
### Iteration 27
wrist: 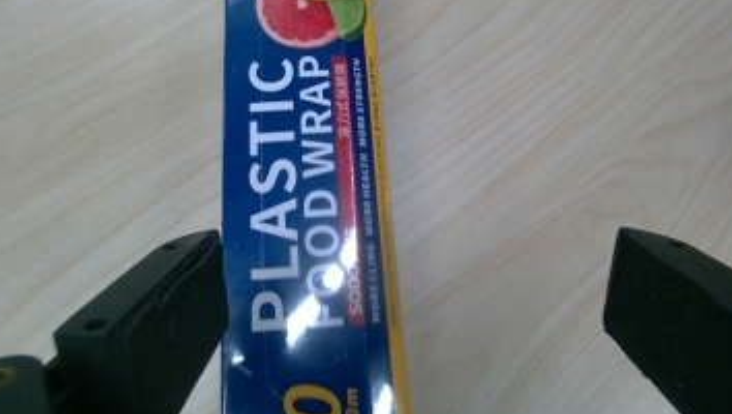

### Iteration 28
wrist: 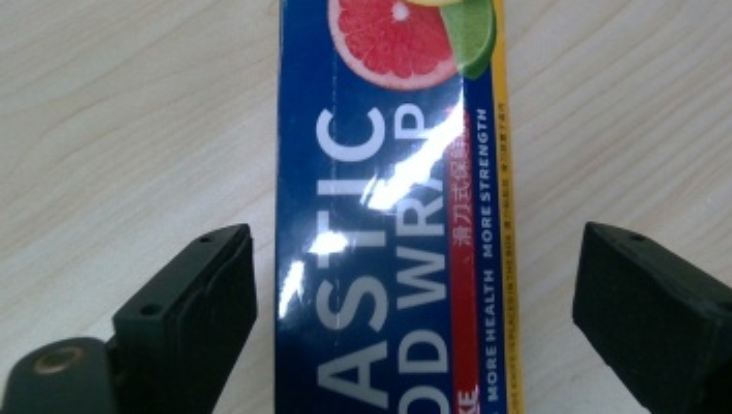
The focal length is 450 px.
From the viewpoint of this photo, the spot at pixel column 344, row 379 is 8.2 cm away.
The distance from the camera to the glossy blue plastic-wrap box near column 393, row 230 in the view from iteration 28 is 8.5 cm.
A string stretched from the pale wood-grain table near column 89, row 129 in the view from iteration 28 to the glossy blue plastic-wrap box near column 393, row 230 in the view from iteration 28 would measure 10.5 cm.
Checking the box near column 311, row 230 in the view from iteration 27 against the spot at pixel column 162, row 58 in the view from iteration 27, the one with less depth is the box near column 311, row 230 in the view from iteration 27.
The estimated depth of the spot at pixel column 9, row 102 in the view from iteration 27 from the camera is 18.2 cm.
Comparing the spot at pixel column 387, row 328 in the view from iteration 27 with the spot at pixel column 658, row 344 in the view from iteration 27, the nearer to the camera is the spot at pixel column 658, row 344 in the view from iteration 27.
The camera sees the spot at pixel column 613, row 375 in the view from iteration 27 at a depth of 18.4 cm.
